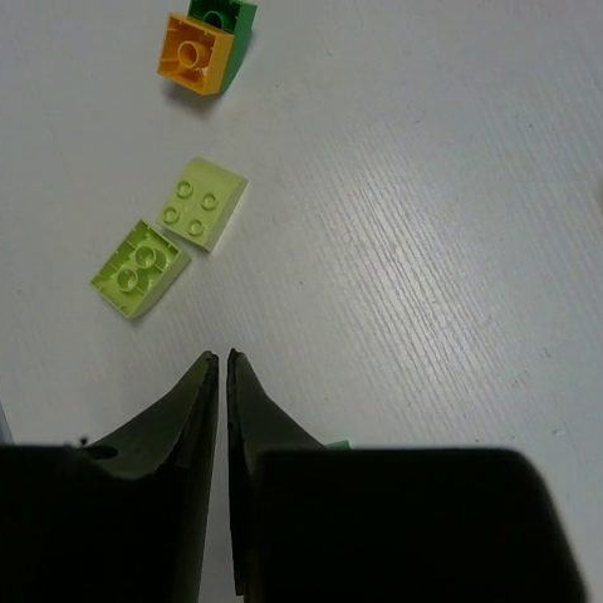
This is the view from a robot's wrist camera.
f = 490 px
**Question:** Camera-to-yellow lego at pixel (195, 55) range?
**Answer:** about 272 mm

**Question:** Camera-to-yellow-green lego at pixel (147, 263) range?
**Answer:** about 283 mm

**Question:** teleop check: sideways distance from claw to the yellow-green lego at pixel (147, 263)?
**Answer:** left 50 mm

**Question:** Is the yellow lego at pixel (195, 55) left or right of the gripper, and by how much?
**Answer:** left 22 mm

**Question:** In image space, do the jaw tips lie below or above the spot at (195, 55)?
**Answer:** below

